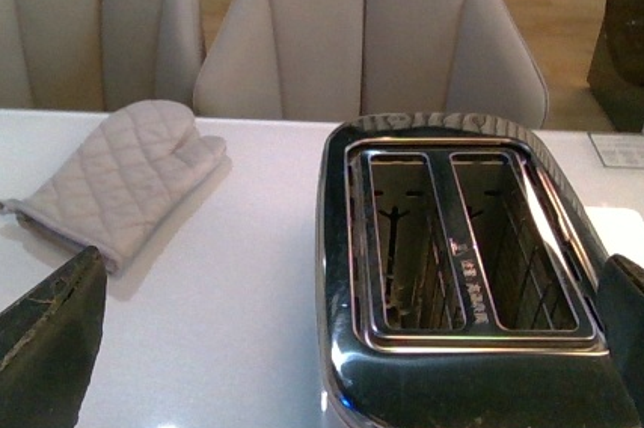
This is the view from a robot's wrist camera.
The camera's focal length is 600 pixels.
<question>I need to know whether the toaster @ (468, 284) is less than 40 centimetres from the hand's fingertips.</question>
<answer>yes</answer>
